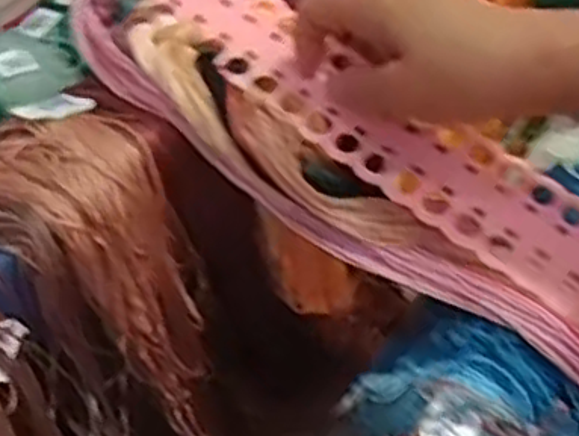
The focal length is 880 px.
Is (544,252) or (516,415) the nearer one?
(516,415)

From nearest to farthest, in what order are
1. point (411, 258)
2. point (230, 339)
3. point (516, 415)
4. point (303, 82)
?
1. point (516, 415)
2. point (411, 258)
3. point (303, 82)
4. point (230, 339)

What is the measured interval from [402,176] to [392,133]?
0.022m

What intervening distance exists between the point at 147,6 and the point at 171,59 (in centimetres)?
4.8

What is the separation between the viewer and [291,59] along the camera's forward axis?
39.5cm

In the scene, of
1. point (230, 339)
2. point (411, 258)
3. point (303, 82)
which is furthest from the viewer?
point (230, 339)

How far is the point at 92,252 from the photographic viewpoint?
1.153 feet

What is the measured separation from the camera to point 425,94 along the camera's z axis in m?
0.346

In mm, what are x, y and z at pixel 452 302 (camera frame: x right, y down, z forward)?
(64, 33, 343)

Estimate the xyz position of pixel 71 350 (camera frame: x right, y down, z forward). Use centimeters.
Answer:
(-8.6, 5.2, 35.3)

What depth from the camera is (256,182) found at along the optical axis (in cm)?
36.5

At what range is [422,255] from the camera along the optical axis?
1.166 feet

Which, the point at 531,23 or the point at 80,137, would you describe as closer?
the point at 531,23

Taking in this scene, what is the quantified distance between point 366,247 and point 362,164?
0.038 meters

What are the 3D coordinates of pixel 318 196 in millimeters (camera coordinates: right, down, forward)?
(12, -9, 356)

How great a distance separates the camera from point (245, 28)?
1.335 feet

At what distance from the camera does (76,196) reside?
1.147ft

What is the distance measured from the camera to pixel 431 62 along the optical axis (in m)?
0.338

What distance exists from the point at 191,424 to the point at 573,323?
0.183 meters

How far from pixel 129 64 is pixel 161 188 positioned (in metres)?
0.055

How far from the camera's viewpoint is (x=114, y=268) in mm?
362

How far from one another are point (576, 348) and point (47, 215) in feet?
0.685

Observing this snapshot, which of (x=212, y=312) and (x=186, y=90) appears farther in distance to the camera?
(x=212, y=312)
